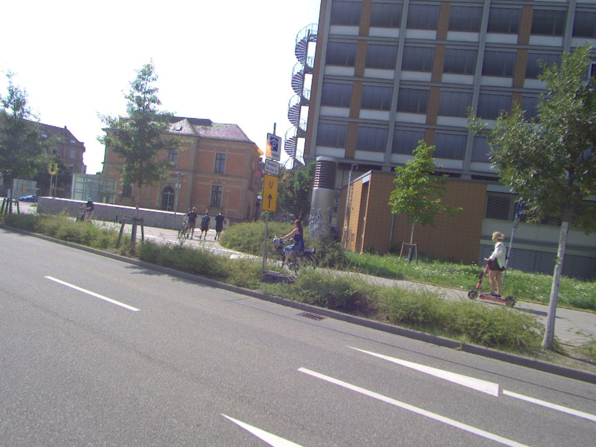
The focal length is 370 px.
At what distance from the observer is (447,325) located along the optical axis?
6.82 metres

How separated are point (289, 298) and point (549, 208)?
5.02 m

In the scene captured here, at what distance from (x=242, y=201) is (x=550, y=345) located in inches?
1658

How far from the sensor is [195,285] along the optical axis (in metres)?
8.62

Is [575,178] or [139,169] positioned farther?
[139,169]

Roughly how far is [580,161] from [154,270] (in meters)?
9.51

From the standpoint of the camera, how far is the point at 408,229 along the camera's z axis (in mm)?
21441

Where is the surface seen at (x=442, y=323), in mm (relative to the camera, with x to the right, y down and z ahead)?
(2649, 1782, 6840)

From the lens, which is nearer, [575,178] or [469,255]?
[575,178]

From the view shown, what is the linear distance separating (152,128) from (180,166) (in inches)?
1428

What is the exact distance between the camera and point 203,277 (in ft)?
30.4

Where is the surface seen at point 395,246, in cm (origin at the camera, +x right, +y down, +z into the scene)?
(563, 129, 2147)

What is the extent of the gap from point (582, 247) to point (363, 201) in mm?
11964

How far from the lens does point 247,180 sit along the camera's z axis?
46651 millimetres

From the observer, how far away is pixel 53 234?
564 inches

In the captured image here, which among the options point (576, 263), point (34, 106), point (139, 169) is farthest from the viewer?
point (576, 263)

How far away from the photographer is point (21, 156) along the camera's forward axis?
18.8 metres

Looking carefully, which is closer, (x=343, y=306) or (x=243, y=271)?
(x=343, y=306)

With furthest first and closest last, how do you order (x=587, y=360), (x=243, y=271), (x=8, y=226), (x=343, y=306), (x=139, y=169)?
(x=8, y=226) > (x=139, y=169) > (x=243, y=271) > (x=343, y=306) > (x=587, y=360)

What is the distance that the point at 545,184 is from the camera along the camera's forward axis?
6298 mm

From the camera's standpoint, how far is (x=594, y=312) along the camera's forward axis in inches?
412

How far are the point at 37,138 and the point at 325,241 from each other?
52.4 feet

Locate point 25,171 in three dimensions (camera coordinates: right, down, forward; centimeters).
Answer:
(-1348, -247, 1771)
